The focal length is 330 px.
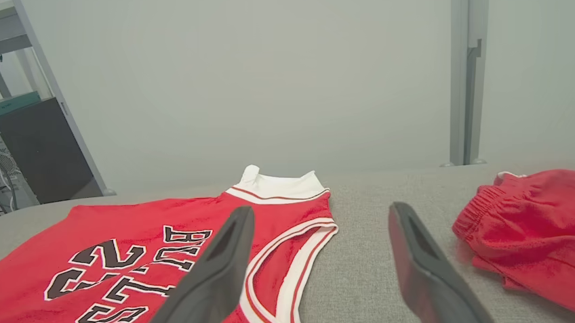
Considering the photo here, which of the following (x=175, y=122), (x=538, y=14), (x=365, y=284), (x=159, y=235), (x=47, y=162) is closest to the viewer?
(x=365, y=284)

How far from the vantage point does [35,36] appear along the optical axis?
73.6cm

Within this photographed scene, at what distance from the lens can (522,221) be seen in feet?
0.846

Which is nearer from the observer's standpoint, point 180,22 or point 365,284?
point 365,284

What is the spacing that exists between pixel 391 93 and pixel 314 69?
6.75 inches

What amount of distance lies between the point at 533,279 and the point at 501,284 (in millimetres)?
22

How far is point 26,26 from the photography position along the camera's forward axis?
729 mm

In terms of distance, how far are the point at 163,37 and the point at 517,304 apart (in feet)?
2.399

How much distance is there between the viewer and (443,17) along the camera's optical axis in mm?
610

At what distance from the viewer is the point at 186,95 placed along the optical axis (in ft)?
2.490

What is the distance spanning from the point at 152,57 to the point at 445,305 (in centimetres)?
77.3

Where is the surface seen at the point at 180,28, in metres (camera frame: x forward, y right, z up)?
(0.688, -0.217, 0.272)

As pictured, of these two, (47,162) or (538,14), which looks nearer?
(538,14)

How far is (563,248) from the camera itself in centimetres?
22.9

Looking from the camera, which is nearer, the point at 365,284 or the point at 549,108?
the point at 365,284

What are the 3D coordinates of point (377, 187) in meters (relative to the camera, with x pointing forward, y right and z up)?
(0.411, 0.112, -0.033)

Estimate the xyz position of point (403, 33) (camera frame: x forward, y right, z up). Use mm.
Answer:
(634, 228, 252)

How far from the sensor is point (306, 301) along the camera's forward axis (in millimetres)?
274

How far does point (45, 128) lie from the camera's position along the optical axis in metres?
1.230

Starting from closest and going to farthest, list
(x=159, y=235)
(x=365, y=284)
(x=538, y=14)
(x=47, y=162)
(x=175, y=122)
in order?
1. (x=365, y=284)
2. (x=159, y=235)
3. (x=538, y=14)
4. (x=175, y=122)
5. (x=47, y=162)

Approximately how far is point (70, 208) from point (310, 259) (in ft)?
1.602

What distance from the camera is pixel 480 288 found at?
0.795 feet

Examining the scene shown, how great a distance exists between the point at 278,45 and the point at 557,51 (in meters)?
0.545
